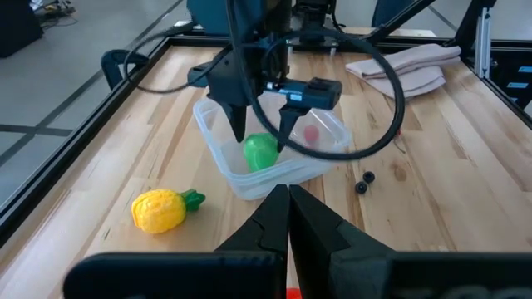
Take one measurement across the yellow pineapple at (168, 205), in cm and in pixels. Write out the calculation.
Physical span ≈ 4.4 cm
Edges: (168, 189), (168, 229)
Apparent span = 229 - 189 = 40 px
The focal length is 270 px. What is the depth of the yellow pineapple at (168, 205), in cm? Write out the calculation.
Depth = focal length · physical span / apparent span = 270 · 4.4 / 40 = 29.7 cm
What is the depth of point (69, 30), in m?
3.40
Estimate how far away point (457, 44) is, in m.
0.64
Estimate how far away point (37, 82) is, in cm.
244.0
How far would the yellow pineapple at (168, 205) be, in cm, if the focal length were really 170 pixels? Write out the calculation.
Depth = focal length · physical span / apparent span = 170 · 4.4 / 40 = 18.7 cm
